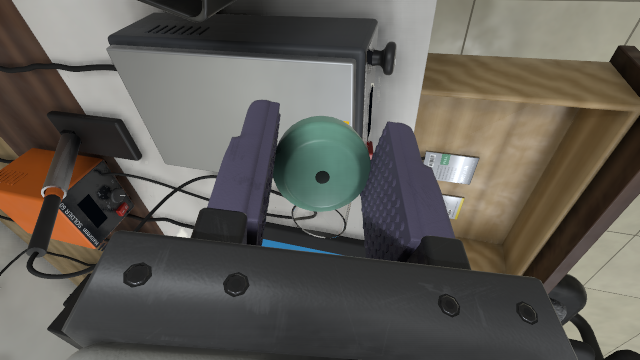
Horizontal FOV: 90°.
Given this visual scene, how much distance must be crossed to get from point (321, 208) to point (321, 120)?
0.120ft

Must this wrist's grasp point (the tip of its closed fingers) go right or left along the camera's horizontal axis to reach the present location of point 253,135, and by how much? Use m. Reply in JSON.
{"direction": "left", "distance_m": 0.023}

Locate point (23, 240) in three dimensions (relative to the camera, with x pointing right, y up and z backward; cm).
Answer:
(-73.8, -15.1, -79.8)

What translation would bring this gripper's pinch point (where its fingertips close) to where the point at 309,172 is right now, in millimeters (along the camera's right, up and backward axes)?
(-6, -10, 6)

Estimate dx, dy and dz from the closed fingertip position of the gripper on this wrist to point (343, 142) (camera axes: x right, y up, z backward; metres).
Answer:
(0.007, 0.002, 0.010)

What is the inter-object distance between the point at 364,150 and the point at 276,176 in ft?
0.12

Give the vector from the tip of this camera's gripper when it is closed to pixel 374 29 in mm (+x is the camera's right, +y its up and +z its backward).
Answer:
(34, 88, -84)

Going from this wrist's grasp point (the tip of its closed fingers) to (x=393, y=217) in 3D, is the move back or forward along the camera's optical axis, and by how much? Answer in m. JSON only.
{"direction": "back", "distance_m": 0.031}

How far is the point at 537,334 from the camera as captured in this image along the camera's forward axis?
65 millimetres

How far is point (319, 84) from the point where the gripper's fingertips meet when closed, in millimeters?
85

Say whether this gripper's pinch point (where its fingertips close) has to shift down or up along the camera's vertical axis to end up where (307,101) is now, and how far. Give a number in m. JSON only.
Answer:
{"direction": "up", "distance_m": 0.039}

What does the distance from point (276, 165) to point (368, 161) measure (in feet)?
0.12

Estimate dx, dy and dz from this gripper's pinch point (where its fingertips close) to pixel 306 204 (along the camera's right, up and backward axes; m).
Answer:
(-0.008, -0.023, -0.002)

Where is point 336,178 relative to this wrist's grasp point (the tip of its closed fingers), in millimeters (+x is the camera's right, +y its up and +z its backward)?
(5, -12, 4)

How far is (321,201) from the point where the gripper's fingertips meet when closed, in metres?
0.02

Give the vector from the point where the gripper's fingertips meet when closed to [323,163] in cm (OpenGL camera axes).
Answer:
(-0.1, -0.6, 0.8)

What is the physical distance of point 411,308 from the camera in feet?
0.21

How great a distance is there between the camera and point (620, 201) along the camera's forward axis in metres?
0.37

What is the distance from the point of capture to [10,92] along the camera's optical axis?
0.41 metres

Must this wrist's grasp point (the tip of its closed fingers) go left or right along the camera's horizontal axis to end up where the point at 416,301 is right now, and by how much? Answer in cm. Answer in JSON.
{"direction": "right", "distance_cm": 1.8}
